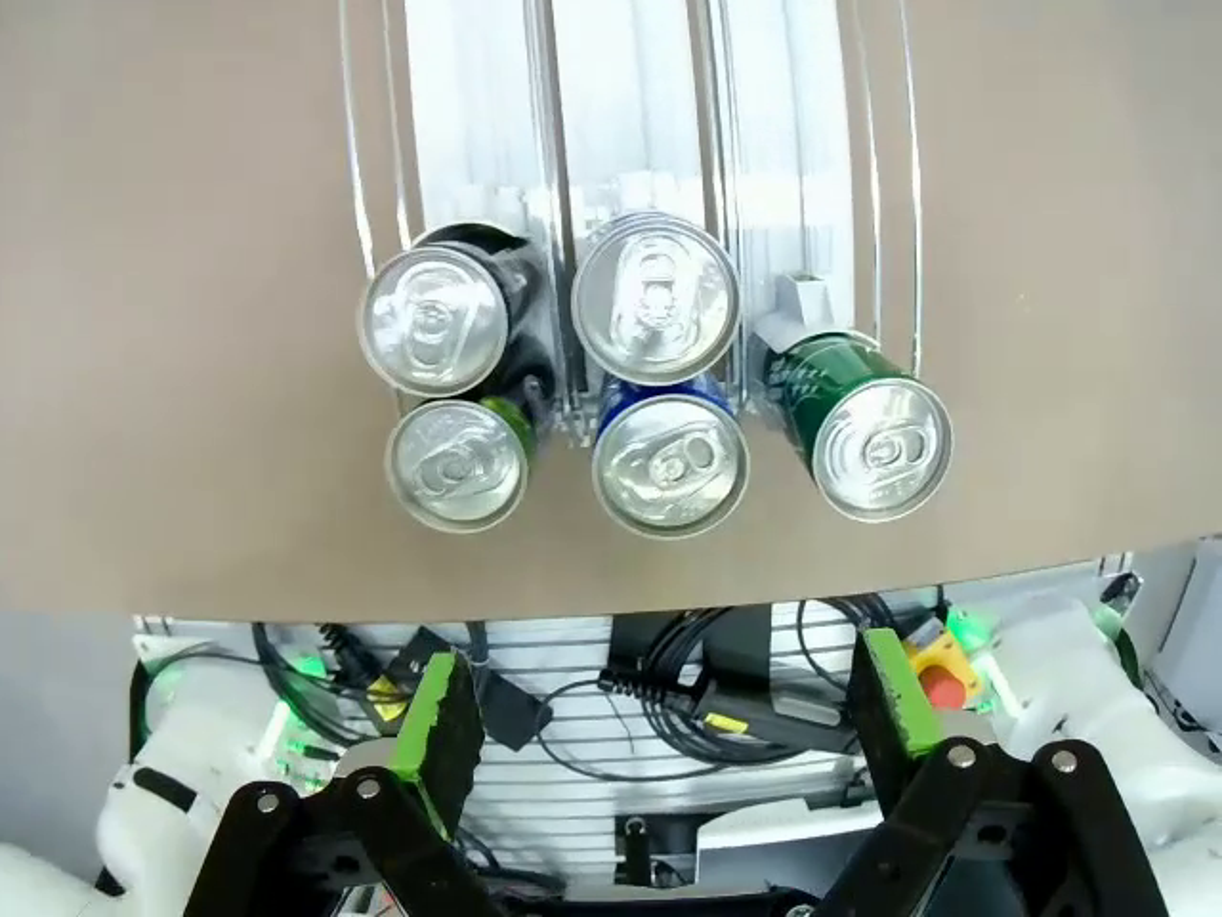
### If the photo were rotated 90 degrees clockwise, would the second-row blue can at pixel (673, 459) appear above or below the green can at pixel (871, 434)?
above

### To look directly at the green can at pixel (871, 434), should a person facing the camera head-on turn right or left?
left

